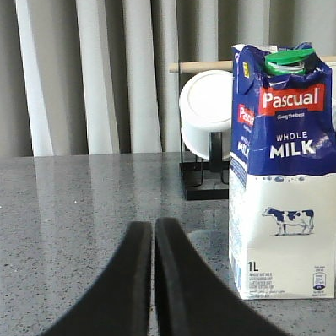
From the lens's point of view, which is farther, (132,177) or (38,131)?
(38,131)

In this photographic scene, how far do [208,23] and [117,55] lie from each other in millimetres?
176

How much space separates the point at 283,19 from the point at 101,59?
0.34 metres

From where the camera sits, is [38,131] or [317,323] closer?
[317,323]

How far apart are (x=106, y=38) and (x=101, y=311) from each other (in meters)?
0.72

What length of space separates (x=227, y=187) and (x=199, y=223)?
11.1 centimetres

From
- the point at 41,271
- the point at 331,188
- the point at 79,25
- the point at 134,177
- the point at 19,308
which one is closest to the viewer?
the point at 331,188

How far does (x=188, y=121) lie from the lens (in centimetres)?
49.6

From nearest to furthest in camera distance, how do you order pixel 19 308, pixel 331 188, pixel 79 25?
pixel 331 188 < pixel 19 308 < pixel 79 25

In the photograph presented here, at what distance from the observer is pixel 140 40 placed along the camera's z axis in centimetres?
72.7

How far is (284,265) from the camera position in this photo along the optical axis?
0.34 metres

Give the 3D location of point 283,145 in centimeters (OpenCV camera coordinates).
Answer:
(8.3, -1.6, 29.9)

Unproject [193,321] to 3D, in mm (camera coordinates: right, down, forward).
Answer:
(4, 25, 69)

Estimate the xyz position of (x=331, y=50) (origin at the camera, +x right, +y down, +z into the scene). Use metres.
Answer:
(0.287, -0.207, 0.726)

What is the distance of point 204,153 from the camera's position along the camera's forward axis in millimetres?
546

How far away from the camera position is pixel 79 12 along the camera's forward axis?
71.5 centimetres

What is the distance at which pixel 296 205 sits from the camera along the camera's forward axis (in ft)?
1.03

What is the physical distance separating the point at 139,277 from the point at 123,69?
28.43 inches

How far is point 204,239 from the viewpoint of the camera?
17.72 inches

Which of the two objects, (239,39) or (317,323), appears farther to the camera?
(239,39)

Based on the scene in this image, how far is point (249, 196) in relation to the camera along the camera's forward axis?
317 mm

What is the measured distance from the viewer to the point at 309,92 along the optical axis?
300mm

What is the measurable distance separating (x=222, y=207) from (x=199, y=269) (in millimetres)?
450
